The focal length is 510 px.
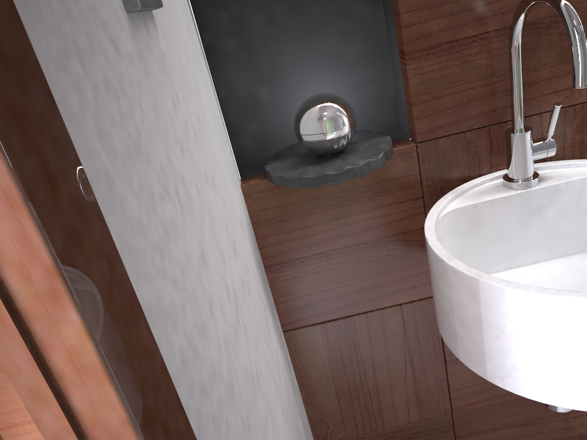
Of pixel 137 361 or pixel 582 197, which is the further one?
pixel 582 197

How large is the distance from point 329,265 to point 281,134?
0.27 meters

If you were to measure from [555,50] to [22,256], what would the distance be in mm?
882

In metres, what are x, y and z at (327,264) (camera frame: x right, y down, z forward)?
(0.06, 0.08, 0.96)

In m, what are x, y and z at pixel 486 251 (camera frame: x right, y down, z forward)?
(0.33, 0.05, 0.88)

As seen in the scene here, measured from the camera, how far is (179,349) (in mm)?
318

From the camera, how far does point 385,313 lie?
1.01 meters

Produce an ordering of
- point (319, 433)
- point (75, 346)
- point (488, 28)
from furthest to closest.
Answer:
point (319, 433)
point (488, 28)
point (75, 346)

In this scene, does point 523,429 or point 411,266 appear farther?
point 523,429

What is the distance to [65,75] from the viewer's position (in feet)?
0.80

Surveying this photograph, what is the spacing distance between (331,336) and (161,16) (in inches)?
27.6

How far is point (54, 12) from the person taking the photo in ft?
0.81

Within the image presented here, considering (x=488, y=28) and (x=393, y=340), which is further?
(x=393, y=340)

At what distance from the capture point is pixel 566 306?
1.86 ft

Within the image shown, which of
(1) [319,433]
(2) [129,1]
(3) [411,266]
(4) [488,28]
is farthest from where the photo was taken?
(1) [319,433]

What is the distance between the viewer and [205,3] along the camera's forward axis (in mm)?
869

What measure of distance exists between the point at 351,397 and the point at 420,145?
561 mm

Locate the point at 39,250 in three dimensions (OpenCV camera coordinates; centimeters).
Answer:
(-9, 1, 19)

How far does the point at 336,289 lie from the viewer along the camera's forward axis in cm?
98

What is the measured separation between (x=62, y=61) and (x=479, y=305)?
1.85ft

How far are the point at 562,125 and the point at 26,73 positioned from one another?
897 millimetres

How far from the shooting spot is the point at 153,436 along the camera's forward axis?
0.79ft

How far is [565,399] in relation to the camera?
24.5 inches
